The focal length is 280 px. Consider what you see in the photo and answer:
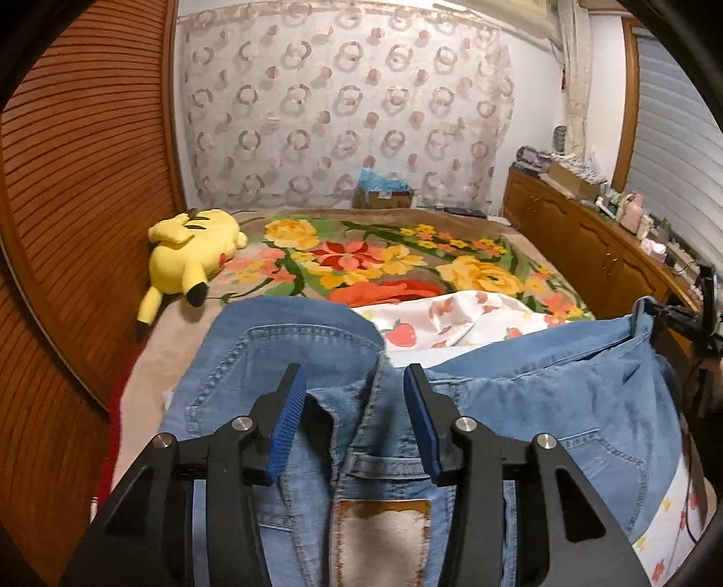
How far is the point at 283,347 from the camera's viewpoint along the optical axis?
194 millimetres

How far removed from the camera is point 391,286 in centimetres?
82.0

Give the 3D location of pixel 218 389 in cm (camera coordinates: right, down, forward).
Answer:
(-9.5, 6.0, 17.4)

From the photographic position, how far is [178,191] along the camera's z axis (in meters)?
0.79

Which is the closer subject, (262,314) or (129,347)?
(262,314)

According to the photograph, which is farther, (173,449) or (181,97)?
(181,97)

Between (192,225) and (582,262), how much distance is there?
1.85m

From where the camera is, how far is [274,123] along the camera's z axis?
1.44 m

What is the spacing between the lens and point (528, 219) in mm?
1622

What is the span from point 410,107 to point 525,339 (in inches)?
69.69

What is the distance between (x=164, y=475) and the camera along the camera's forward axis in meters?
0.05

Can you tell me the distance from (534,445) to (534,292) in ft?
3.21

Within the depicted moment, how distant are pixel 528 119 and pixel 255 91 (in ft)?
6.33

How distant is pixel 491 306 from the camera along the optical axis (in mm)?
602

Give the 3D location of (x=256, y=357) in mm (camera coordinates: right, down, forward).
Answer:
(-70, 39, 191)

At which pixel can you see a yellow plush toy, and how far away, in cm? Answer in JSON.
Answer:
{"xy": [190, 249], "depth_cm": 64.5}

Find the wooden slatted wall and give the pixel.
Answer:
(68, 226)

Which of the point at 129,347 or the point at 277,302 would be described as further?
the point at 129,347

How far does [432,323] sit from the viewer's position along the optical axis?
24.38 inches
